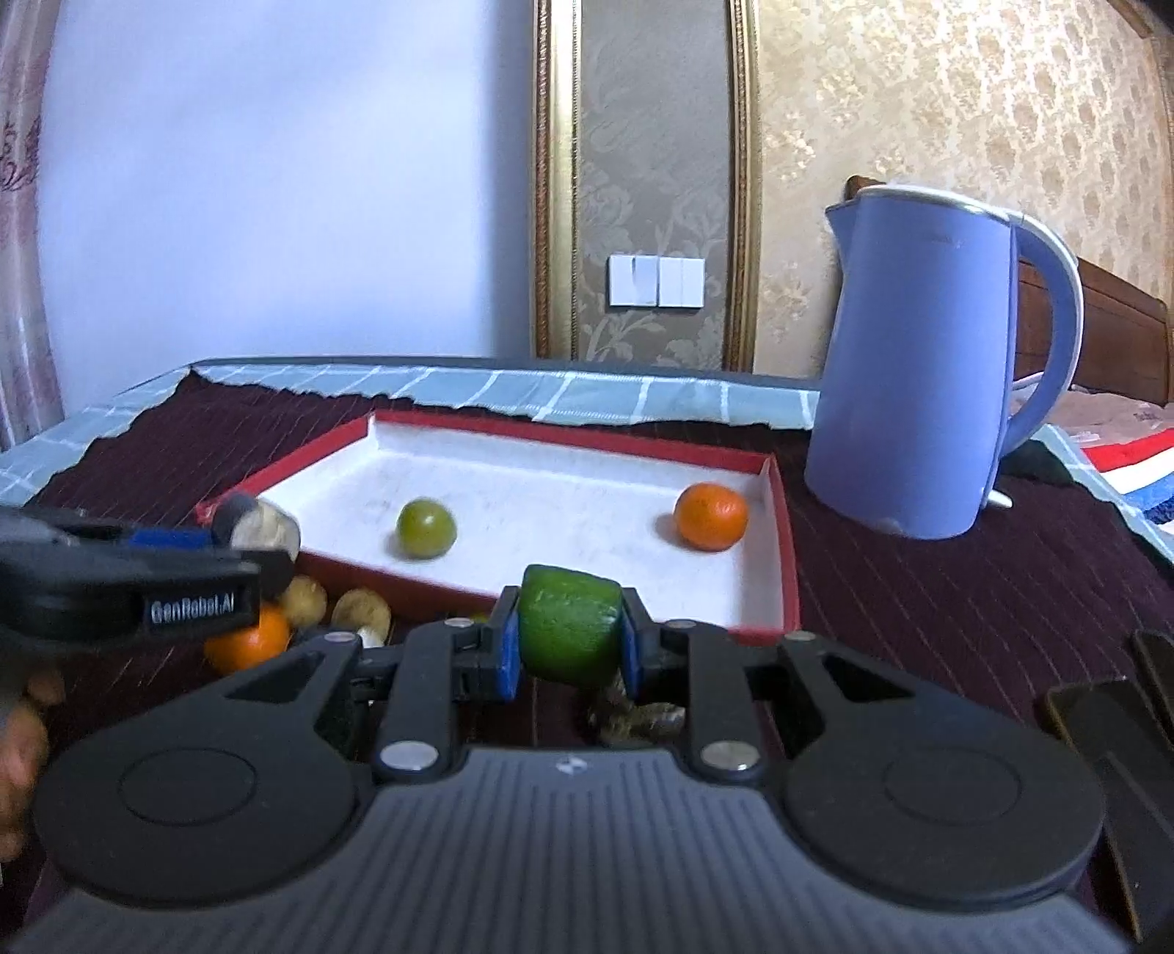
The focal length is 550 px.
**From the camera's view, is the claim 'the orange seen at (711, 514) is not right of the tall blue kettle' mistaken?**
no

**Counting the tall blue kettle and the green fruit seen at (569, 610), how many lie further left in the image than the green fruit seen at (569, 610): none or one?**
none

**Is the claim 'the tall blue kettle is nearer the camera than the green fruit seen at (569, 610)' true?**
no

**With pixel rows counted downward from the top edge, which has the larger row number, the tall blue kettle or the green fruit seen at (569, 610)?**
the green fruit

